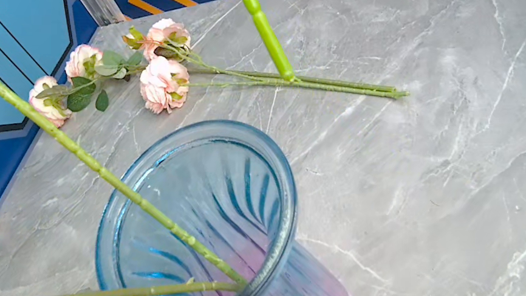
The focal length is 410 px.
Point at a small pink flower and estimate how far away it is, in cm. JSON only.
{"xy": [163, 77], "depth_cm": 56.8}
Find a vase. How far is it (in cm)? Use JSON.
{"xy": [203, 174], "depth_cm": 22.3}
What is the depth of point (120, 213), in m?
0.21
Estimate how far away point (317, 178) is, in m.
0.43
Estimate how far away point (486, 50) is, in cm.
43.8
